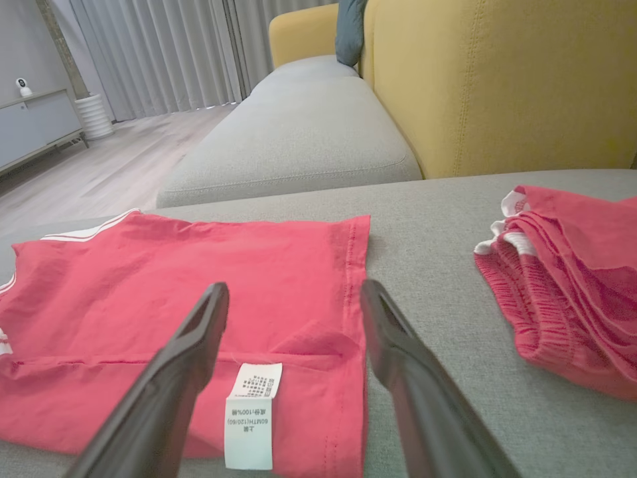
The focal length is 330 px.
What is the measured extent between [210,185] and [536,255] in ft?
1.900

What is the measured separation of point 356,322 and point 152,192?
66.19 inches

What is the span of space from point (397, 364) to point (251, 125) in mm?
896

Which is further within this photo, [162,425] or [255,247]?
[255,247]

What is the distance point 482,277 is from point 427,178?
438mm

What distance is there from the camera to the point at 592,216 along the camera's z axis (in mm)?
233

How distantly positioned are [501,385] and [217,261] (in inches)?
9.72

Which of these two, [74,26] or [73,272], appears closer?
[73,272]

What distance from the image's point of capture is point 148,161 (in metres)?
2.154

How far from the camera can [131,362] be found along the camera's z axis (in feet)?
0.730

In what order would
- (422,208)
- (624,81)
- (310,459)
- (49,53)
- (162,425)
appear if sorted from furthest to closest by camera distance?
(49,53), (624,81), (422,208), (310,459), (162,425)

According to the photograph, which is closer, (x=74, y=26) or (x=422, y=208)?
(x=422, y=208)

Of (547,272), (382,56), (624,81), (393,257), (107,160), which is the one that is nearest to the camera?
(547,272)

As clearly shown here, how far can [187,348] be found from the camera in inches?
3.00

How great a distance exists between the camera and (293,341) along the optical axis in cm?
21.4

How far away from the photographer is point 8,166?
2048 millimetres

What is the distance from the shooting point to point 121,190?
68.33 inches

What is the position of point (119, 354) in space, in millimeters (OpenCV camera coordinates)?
(-154, 89, 234)

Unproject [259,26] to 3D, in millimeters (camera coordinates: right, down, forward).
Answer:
(-586, -2102, 3337)

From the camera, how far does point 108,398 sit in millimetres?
202

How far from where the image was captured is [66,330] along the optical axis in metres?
0.258

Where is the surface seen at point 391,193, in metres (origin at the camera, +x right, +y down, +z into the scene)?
(0.090, -0.056, 0.424)

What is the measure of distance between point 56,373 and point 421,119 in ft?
2.289
